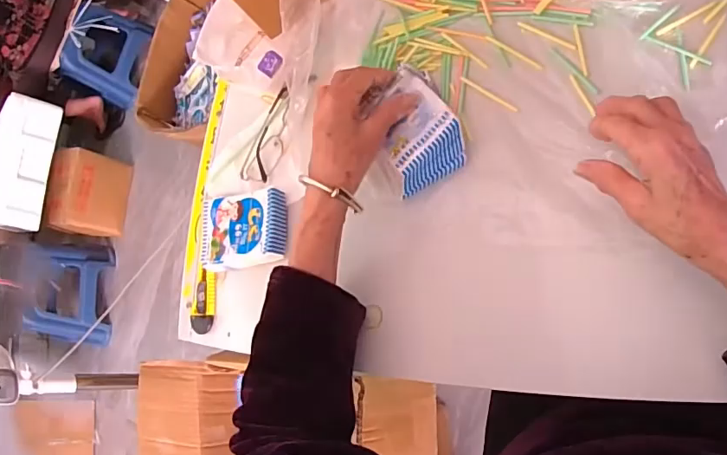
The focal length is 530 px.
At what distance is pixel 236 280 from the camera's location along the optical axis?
0.57m

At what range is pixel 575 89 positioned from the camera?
404 mm

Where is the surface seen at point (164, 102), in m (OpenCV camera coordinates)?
(-0.507, -0.300, 1.230)

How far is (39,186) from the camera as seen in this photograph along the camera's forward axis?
5.258 feet

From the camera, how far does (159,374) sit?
2.534 feet

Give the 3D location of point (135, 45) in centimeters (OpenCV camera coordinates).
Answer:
(-96.5, -71.4, 193.7)

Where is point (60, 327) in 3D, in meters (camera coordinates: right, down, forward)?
(-1.337, 0.399, 1.993)

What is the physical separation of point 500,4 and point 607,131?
8.10 inches

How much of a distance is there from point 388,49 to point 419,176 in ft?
0.47

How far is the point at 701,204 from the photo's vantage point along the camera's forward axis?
25.8 cm

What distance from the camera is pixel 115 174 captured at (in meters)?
1.88

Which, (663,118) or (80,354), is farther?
(80,354)

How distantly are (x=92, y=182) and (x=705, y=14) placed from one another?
6.200ft

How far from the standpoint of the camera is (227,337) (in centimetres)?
56.3

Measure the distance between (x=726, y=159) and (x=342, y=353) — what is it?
0.34 meters

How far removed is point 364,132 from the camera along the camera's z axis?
42.9 cm

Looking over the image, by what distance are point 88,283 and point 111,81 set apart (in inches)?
30.50

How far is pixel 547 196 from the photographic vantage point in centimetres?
39.8

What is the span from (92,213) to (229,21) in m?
1.53
